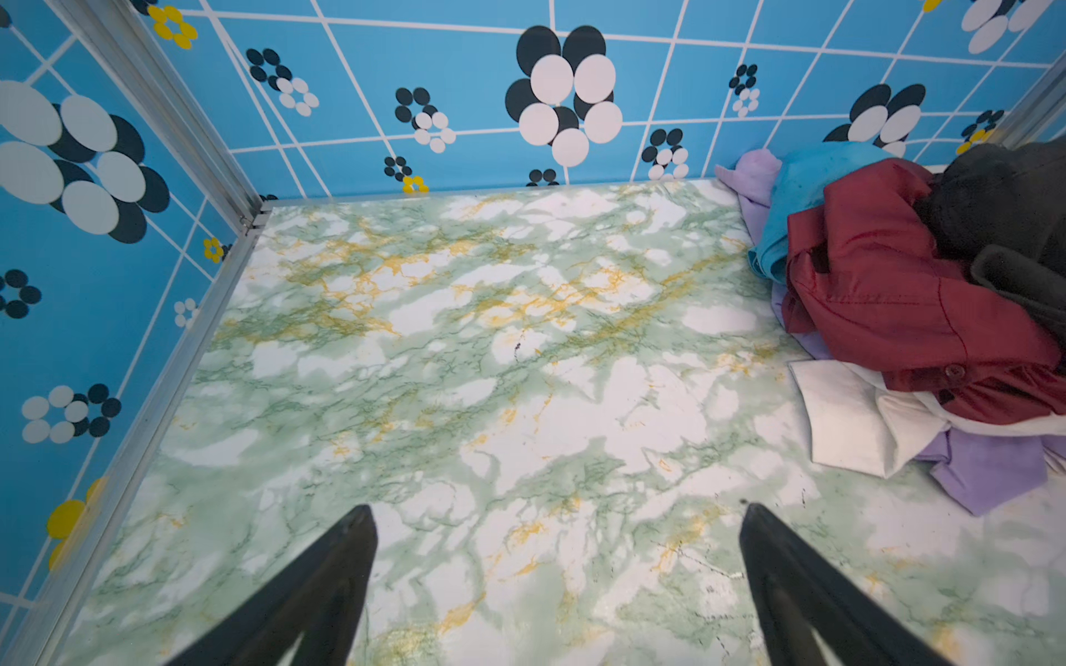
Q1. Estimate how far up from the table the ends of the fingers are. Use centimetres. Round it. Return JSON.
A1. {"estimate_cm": 23}

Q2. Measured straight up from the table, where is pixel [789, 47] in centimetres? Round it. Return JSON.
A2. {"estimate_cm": 15}

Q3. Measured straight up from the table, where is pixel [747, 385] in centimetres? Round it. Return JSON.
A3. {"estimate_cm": 0}

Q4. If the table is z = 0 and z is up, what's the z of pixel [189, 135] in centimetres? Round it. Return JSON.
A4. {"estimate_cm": 9}

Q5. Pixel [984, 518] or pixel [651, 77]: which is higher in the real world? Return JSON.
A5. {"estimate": "pixel [651, 77]"}

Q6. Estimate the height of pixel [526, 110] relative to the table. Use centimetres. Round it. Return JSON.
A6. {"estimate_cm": 9}

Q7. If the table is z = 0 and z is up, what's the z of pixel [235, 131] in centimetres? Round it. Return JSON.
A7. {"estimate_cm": 8}

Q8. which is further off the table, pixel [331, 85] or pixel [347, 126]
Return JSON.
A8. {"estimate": "pixel [331, 85]"}

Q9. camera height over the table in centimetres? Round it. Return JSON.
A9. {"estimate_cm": 34}

